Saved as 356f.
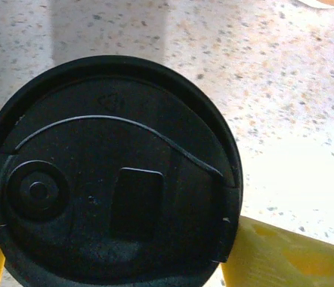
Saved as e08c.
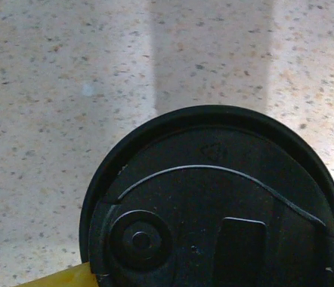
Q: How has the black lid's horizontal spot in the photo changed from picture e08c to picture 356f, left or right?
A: left
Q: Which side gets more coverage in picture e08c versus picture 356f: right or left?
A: left
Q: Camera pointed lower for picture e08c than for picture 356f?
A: no
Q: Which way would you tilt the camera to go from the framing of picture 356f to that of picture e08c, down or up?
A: up
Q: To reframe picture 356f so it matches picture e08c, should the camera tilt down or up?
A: up
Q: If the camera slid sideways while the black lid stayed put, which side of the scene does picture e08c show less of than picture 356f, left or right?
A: right
